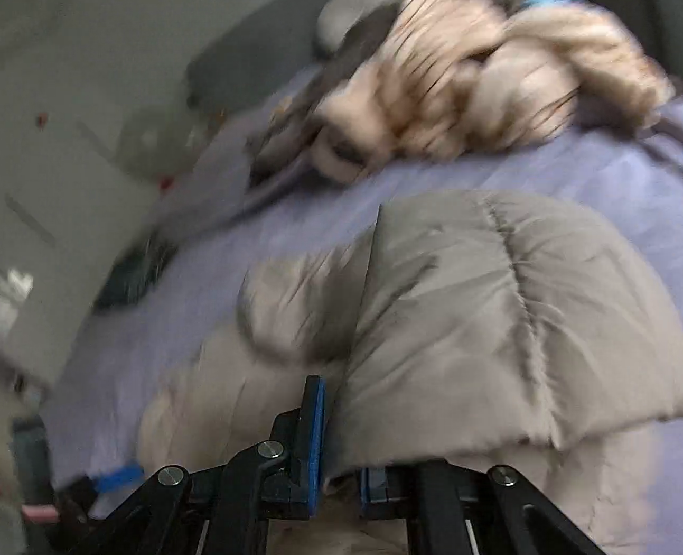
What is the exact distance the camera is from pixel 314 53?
1.208 meters

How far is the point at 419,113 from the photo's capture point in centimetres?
41.4

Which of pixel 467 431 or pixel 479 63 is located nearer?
pixel 467 431

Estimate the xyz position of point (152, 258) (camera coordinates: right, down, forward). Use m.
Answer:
(-0.503, -0.059, 0.770)

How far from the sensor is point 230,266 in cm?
55.7

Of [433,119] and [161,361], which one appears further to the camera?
[161,361]

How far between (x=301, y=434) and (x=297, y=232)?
1.447 feet

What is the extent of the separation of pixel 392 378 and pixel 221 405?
0.827ft

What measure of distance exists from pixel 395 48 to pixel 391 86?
6.0cm

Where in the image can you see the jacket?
(501, 324)

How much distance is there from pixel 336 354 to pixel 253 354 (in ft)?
0.332

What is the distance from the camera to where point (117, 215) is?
5.869 feet

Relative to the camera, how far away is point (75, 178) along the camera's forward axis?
148.8cm

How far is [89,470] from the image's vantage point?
412 millimetres

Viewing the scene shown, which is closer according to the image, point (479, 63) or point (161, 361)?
point (479, 63)

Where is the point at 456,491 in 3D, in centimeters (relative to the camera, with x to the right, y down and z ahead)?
(2.7, 4.8, 5.9)

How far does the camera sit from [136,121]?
1668 mm

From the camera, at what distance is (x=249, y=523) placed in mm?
50
